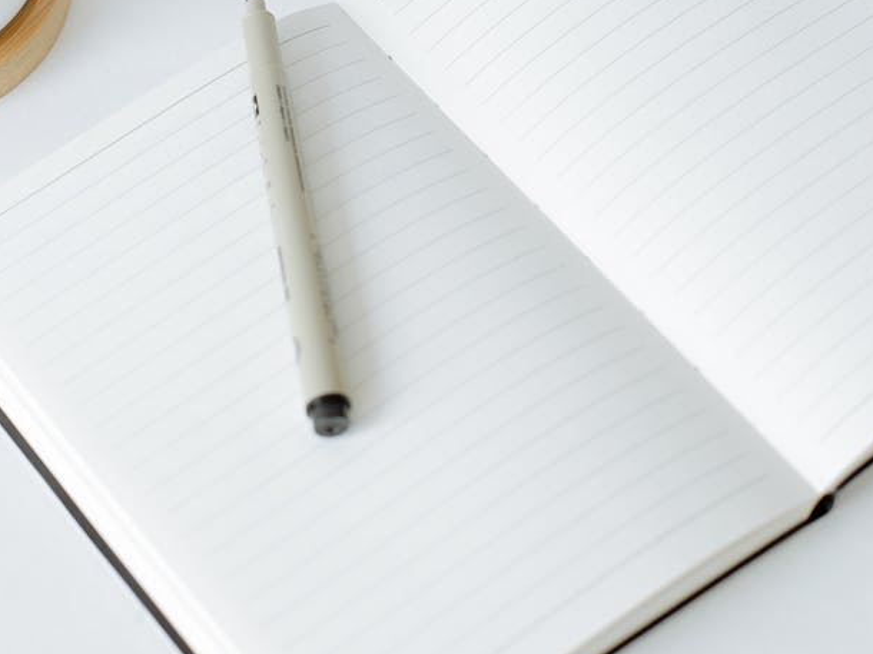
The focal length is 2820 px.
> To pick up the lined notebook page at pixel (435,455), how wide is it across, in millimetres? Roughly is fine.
137 mm
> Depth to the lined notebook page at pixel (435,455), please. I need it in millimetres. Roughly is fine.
690 mm
